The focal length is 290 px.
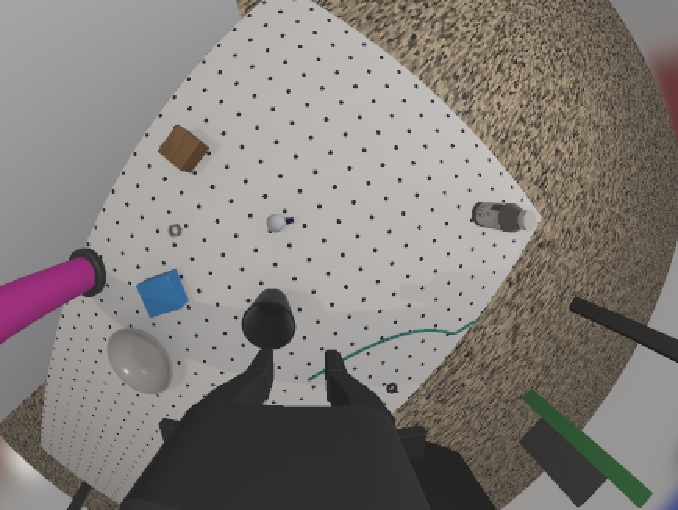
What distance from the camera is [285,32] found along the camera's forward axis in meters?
0.37

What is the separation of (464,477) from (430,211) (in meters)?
2.15

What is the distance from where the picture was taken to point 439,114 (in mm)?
436

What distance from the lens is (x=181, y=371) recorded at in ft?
1.50

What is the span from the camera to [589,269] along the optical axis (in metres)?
1.79

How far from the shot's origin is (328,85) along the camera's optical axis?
400 mm

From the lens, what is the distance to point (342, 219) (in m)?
0.45

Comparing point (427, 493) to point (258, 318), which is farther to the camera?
point (427, 493)

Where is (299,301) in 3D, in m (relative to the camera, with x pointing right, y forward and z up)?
(-0.064, 0.462, -0.075)

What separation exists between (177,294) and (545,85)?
7.712 feet

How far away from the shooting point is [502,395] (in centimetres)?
185.4

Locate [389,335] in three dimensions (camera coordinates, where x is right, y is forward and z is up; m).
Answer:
(0.091, 0.501, -0.144)

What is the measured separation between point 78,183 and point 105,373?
1.391 ft

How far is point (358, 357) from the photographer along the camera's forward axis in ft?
1.64

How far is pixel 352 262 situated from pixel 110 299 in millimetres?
447

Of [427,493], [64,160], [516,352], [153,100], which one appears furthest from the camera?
[516,352]

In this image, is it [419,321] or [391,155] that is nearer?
[391,155]
